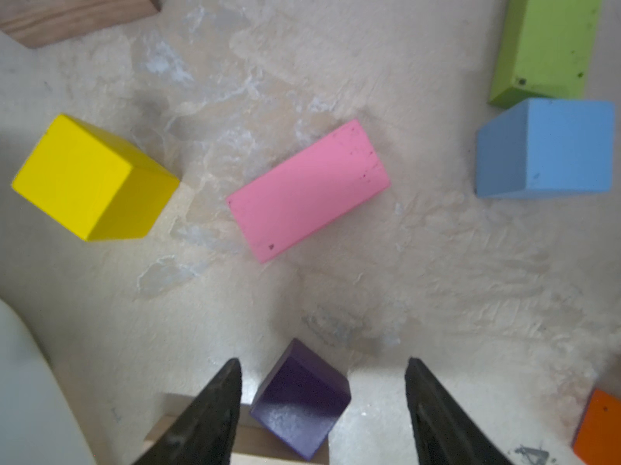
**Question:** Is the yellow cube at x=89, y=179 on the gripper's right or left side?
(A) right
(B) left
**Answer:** (B) left

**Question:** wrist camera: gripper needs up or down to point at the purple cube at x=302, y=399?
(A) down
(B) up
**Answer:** (A) down

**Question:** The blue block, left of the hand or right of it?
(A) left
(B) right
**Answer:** (B) right

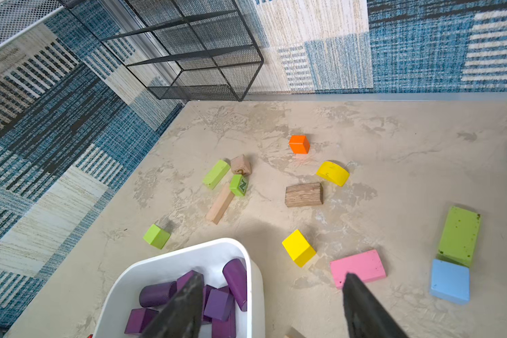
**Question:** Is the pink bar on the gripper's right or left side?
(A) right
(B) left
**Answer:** (A) right

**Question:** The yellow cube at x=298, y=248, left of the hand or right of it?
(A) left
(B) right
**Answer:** (B) right

